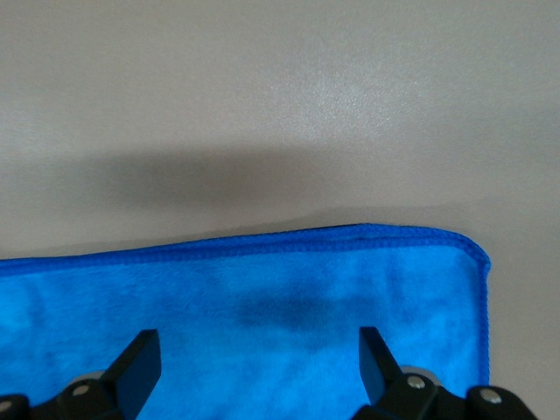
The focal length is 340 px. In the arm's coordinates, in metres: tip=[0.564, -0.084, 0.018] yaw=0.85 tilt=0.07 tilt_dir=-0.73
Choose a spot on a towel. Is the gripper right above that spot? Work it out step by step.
Towel: pixel (257, 315)
Going straight down, the gripper lands at: (262, 312)
Error right in the image ≈ -0.003 m
Error up in the image ≈ -0.001 m
Image right, in the arm's axes = (cos(yaw), sin(yaw)) = (cos(0.85), sin(0.85)) = (0.660, 0.751)
Image up, in the arm's axes = (-sin(yaw), cos(yaw)) = (-0.751, 0.660)
Move = error right × image right + error up × image up = -0.003 × (0.660, 0.751) + (-0.001) × (-0.751, 0.660) = (-0.001, -0.003) m
Goal = tip + move = (0.564, -0.084) + (-0.001, -0.003) = (0.563, -0.087) m
Length of the move = √((-0.001)² + (-0.003)²) = 0.003 m
Lined up (within 0.02 m)? 0.003 < 0.02, so yes
